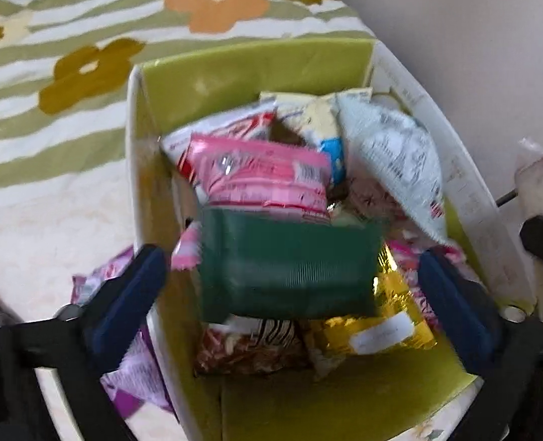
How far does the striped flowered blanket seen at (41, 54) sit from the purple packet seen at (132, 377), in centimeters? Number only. 81.6
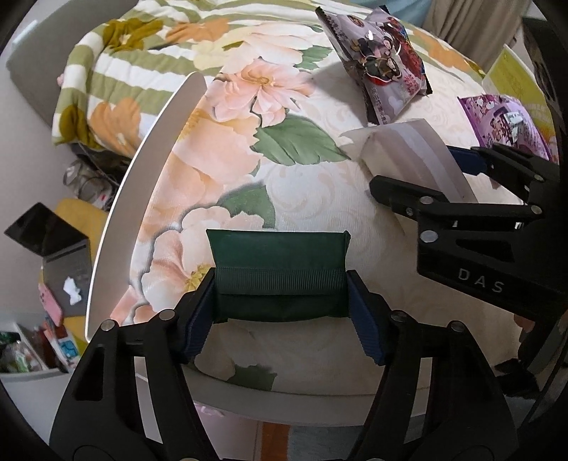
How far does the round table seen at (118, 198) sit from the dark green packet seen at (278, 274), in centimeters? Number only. 9.2
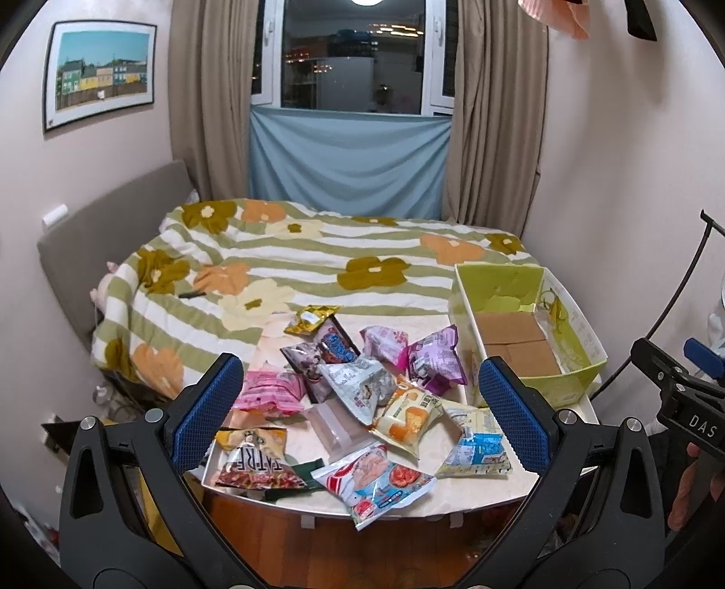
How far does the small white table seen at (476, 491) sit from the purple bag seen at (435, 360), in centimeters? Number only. 22.6
